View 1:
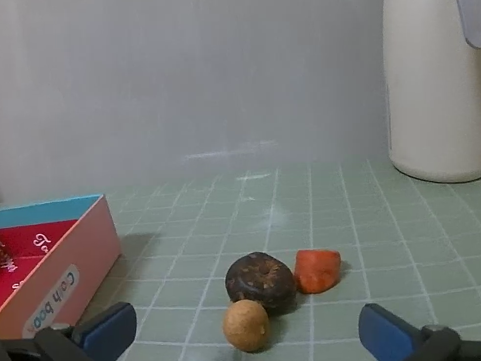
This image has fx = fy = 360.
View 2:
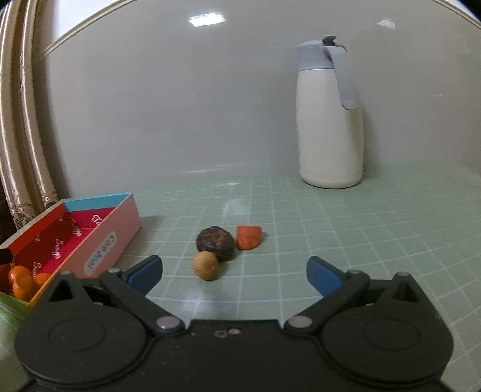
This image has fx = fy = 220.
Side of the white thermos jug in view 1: right.
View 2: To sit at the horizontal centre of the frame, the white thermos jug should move left.
